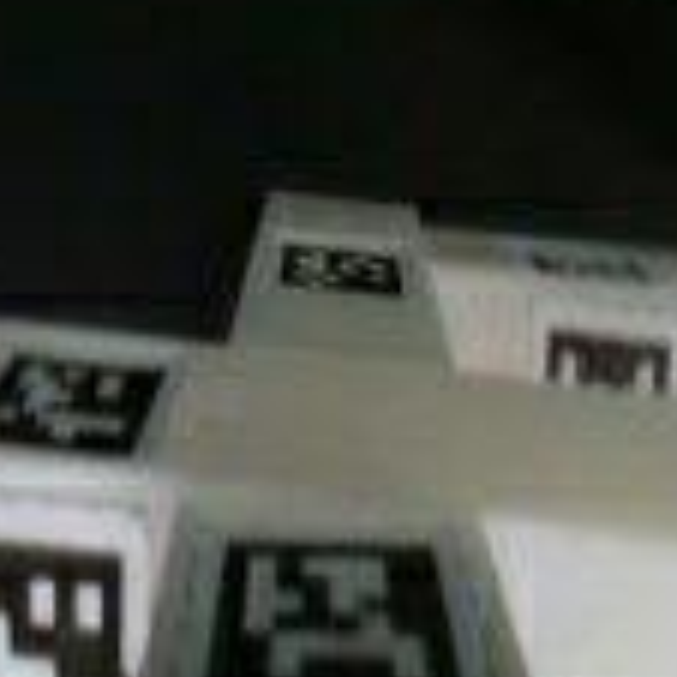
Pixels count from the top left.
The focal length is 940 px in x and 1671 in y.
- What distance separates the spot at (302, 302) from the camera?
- It's 135 mm away.
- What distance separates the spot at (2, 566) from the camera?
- It's 97 mm away.
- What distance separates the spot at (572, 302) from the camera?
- It's 173 mm away.
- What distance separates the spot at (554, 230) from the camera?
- It's 194 mm away.
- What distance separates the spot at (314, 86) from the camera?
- It's 189 mm away.
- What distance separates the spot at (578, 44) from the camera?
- It's 188 mm away.
